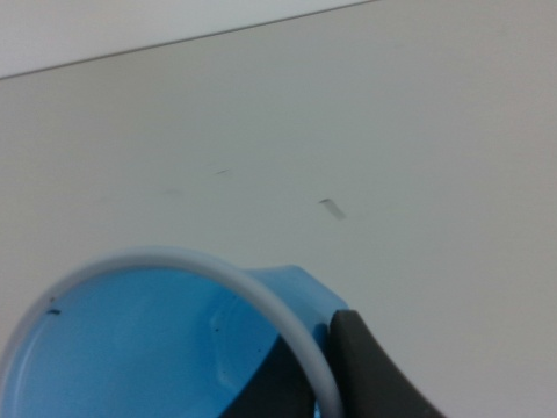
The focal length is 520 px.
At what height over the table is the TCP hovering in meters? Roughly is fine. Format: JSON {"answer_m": 0.17}
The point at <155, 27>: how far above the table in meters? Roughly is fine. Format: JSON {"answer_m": 0.02}
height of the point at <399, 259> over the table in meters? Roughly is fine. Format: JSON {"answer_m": 0.00}
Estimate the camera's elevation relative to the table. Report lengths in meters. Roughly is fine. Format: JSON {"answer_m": 0.29}
